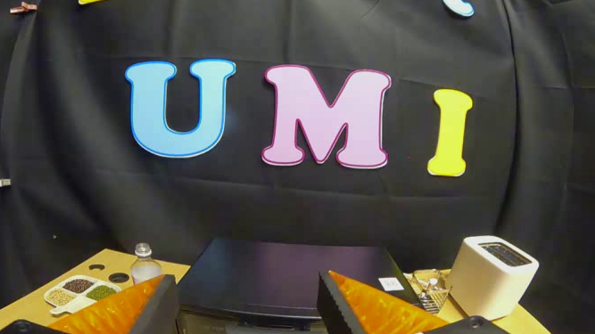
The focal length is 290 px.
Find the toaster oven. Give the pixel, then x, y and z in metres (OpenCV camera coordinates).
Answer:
[261,313], at (-0.034, 0.193, 0.295)

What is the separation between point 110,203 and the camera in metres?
0.713

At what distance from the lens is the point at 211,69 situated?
2.430 feet

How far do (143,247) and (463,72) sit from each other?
1.059m

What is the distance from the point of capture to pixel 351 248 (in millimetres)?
495

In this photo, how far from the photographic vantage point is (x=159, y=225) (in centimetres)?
75.8

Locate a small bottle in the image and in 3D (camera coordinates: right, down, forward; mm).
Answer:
(146, 263), at (-256, 198, 437)

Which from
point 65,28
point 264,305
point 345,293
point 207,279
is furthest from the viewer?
point 65,28

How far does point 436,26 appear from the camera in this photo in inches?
31.73

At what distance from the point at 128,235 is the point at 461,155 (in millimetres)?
1077

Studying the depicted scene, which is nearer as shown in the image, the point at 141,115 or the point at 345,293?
the point at 345,293

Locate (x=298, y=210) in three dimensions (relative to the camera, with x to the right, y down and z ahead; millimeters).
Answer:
(5, 140, 809)

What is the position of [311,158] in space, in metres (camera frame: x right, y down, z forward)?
(0.040, -0.025, 0.800)

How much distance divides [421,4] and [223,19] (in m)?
0.676

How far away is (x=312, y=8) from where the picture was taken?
0.759m

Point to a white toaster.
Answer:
(492, 276)

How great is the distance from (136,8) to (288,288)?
951mm

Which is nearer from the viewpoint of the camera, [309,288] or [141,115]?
[309,288]

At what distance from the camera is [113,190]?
2.333 ft

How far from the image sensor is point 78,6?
637mm
